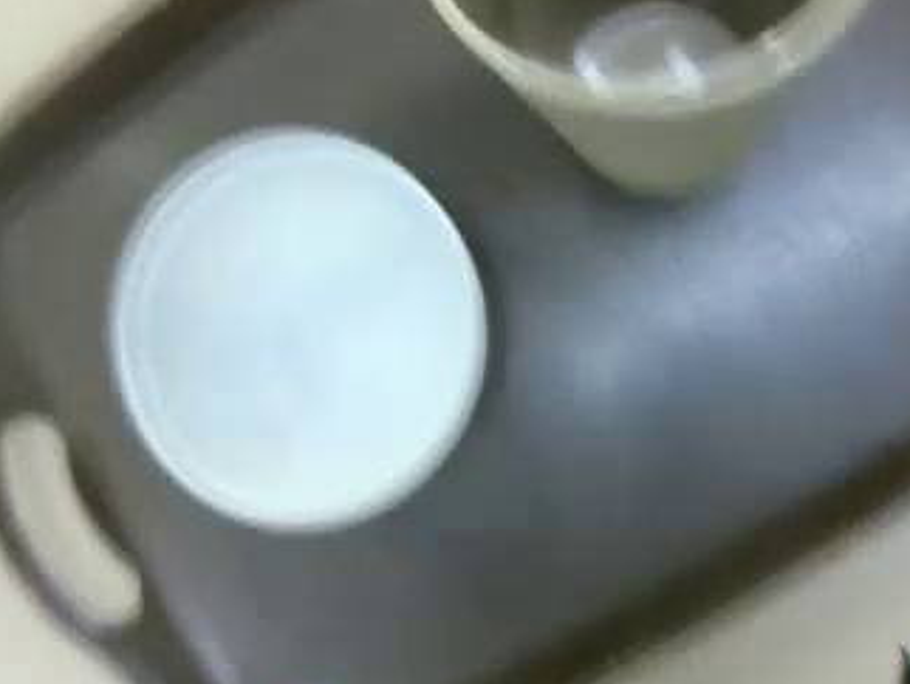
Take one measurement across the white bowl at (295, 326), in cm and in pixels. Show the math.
Actual size ≈ 12.6 cm
Opposite edges: (156, 191), (433, 469)
Apparent size = √((433 - 156)² + (469 - 191)²) = 392 px
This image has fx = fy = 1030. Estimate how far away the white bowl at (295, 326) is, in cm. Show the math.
Distance from the camera = focal length × actual size / apparent size = 1030 × 12.6 / 392 = 33.1 cm
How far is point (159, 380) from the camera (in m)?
0.313
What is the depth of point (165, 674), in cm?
32.4
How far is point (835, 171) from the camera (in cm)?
33.0
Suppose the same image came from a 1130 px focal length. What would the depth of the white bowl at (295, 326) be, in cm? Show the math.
Distance from the camera = focal length × actual size / apparent size = 1130 × 12.6 / 392 = 36.3 cm
